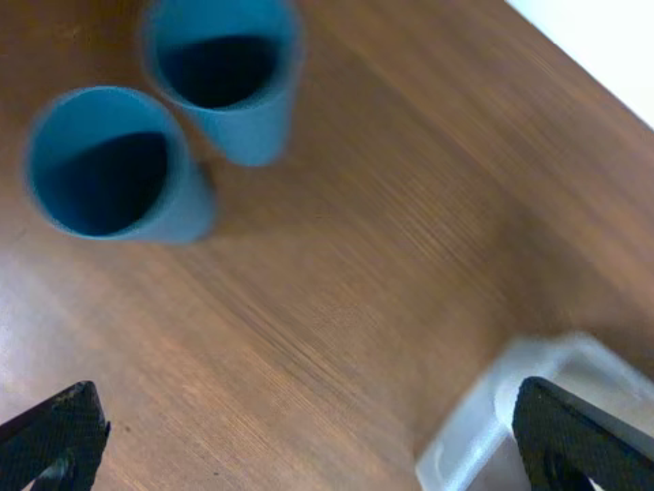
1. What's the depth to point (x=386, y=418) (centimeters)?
Somewhere near 41.5 centimetres.
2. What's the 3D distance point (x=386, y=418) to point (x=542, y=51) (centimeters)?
About 39.6 centimetres apart.
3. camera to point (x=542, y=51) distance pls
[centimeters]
45.2 centimetres, roughly.
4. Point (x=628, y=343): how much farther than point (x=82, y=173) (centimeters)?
About 13.2 centimetres.
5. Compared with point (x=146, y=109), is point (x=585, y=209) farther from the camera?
Yes
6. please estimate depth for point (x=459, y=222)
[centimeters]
Around 43.3 centimetres.
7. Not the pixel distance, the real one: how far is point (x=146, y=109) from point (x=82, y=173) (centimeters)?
Close to 7.3 centimetres.
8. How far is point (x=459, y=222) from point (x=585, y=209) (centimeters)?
Best guess: 12.8 centimetres.
